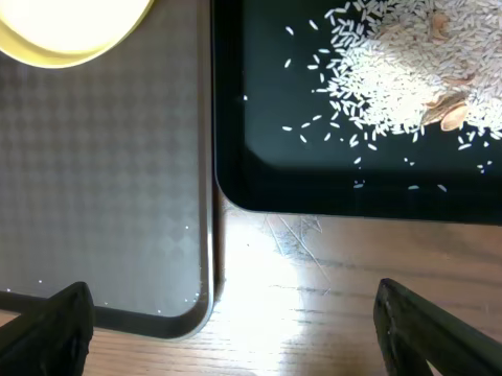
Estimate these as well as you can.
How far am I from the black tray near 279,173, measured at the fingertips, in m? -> approximately 0.160 m
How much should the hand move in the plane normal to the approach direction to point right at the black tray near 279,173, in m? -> 0.037 m right and 0.022 m down
